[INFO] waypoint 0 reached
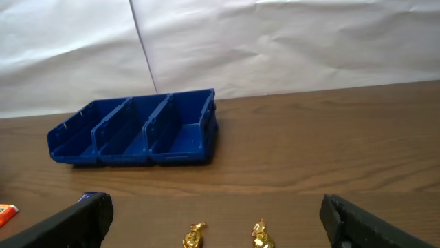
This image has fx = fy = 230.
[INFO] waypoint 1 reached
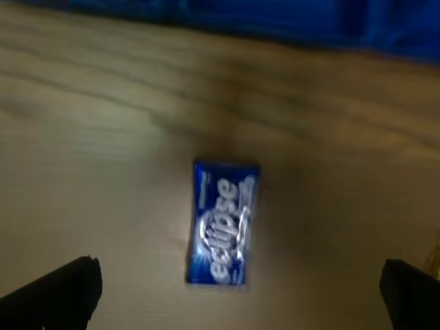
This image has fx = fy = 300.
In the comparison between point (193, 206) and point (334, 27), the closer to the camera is point (334, 27).
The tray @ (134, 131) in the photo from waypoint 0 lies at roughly fifty centimetres from the camera.
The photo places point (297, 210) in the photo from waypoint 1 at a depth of twenty centimetres.
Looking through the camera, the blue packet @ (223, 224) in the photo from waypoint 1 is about seventeen centimetres away.
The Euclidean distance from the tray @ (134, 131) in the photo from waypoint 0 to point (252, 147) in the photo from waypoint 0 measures twenty-six centimetres.
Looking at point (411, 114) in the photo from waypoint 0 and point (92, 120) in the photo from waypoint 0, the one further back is point (92, 120) in the photo from waypoint 0.
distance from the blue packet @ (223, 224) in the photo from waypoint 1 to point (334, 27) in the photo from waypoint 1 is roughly twelve centimetres
